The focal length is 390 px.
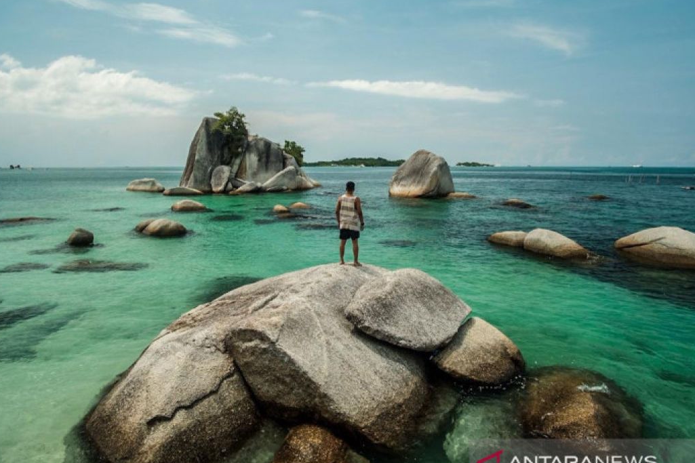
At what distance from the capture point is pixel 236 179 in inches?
2134

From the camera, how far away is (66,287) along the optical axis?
1368 cm

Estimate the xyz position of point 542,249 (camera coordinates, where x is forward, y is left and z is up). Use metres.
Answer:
(18.06, -8.87, -0.82)

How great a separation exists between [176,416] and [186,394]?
311mm

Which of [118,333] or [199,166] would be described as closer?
[118,333]

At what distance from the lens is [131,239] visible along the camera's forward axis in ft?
72.9

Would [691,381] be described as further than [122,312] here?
No

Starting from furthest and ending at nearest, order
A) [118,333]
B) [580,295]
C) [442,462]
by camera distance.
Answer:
[580,295], [118,333], [442,462]

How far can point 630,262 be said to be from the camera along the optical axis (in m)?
16.6

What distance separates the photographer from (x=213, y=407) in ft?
19.0

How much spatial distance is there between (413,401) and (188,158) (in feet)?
183

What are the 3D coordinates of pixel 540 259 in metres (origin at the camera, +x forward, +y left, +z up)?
(17.37, -8.43, -1.20)

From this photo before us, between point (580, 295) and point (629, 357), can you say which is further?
point (580, 295)

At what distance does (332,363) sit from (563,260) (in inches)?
576

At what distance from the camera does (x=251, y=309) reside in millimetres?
7103

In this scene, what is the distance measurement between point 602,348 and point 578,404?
144 inches

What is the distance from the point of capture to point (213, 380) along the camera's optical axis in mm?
6034

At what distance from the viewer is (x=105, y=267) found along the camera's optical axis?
1638 centimetres

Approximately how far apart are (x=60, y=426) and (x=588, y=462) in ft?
26.8

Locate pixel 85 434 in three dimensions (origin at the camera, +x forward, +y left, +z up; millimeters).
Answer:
(6243, 4123, -3177)

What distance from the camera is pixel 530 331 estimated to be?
33.3 ft

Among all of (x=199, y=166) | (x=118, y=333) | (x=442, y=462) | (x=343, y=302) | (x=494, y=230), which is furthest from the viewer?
(x=199, y=166)

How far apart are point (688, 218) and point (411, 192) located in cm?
2350
